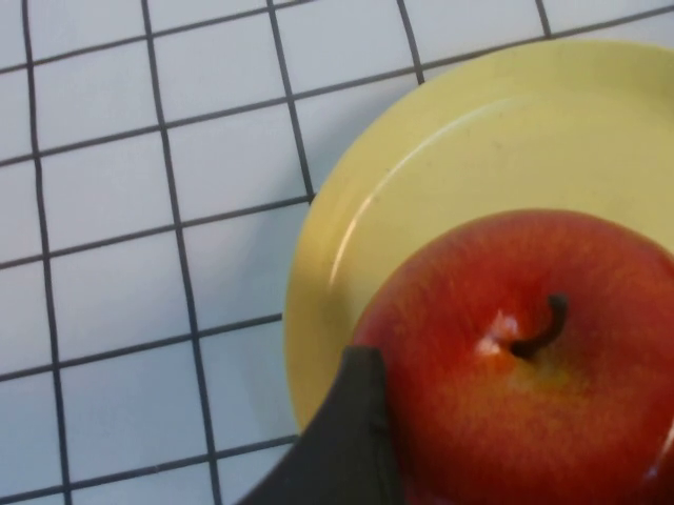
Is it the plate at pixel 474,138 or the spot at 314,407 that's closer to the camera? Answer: Looks like the spot at 314,407.
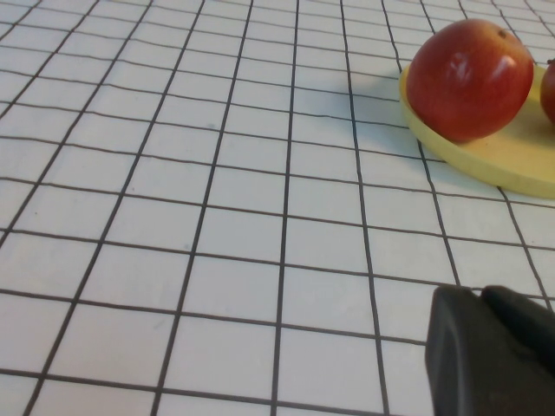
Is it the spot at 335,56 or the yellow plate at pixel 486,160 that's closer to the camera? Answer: Looks like the yellow plate at pixel 486,160.
